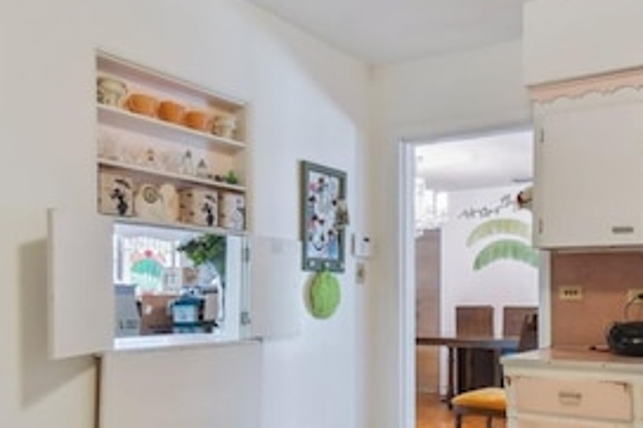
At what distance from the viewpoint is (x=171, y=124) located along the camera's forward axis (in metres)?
2.78

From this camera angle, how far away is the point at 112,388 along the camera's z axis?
7.75 feet

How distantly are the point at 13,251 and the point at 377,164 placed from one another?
2015 mm

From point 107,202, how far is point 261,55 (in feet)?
3.47

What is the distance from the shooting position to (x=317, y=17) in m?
3.22

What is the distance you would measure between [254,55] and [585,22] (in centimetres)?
148

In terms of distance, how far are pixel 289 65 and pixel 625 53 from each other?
1571 millimetres

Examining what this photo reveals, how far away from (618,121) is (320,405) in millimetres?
1992

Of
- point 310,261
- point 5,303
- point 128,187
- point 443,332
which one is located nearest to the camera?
point 5,303

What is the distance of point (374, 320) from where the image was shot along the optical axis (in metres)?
3.63

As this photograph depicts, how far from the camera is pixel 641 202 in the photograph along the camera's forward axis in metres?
2.48

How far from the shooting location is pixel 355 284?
3.60m

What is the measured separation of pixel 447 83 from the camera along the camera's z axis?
350 centimetres

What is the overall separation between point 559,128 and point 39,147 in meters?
1.99

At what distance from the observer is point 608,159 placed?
102 inches

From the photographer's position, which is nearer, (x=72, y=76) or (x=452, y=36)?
(x=72, y=76)

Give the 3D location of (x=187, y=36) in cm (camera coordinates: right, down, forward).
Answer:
(-50, -70, 284)

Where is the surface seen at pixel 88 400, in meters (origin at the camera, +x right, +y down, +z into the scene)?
(-0.78, 0.66, 2.36)

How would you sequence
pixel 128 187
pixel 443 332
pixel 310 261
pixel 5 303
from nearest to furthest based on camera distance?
pixel 5 303 < pixel 128 187 < pixel 310 261 < pixel 443 332

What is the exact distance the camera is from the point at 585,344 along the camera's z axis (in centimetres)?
284

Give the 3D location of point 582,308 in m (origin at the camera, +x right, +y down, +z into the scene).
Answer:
(1.26, 0.45, 2.87)

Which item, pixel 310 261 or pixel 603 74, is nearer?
pixel 603 74
